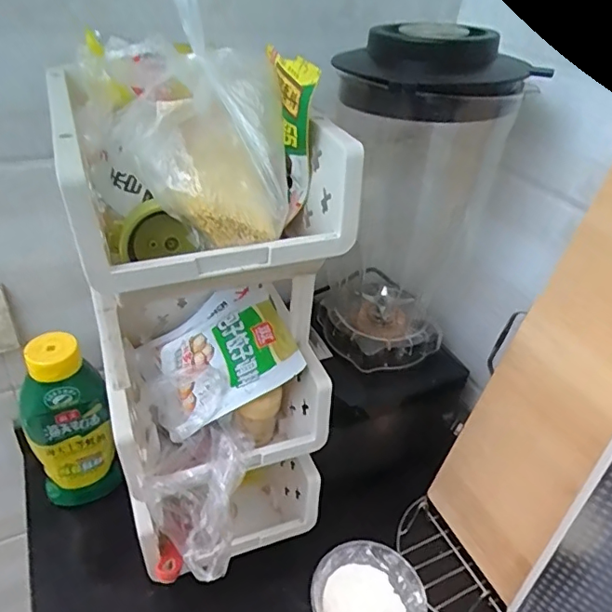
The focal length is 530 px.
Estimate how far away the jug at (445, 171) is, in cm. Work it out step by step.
Opposite edges: (492, 28), (352, 364)
True size ≈ 42.0 cm
Size in pixels = √((492 - 352)² + (364 - 28)²) = 364 px
Depth = focal length · true size / size in pixels = 530 · 42.0 / 364 = 61.2 cm
